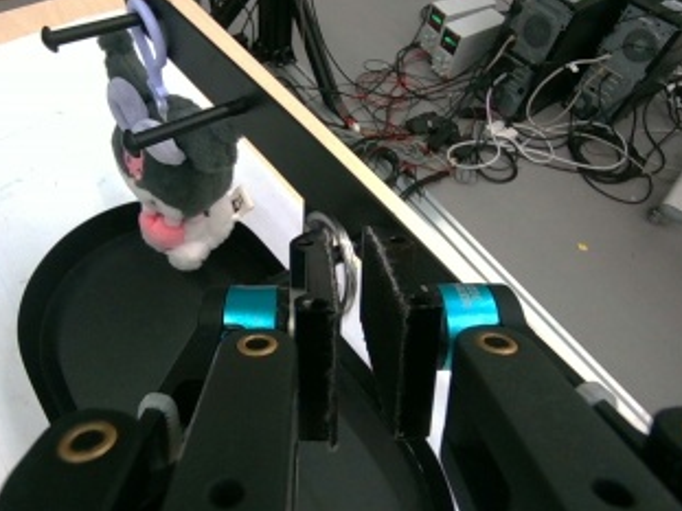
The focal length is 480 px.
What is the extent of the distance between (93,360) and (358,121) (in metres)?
1.244

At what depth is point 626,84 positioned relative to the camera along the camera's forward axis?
1.358 meters

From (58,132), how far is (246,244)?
0.208m

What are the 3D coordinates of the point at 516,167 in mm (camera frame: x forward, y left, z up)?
(1367, -482, 244)

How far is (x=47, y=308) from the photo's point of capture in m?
0.285

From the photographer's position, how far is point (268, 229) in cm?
35.2

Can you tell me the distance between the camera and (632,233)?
1292 mm

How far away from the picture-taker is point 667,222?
1329 mm

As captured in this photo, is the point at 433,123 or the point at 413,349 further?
the point at 433,123

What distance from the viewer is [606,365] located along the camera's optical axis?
108.4 cm

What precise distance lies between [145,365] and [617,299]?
1.174 m

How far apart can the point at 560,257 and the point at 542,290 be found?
0.116 meters

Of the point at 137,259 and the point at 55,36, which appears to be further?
the point at 137,259

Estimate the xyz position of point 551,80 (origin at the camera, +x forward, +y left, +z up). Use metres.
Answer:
(1.359, -0.575, 0.484)

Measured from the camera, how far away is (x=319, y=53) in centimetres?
130.0

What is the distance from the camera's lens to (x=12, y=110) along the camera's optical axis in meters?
0.386

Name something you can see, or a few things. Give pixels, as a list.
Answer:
- silver ring [336, 253]

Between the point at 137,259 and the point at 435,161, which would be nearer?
the point at 137,259
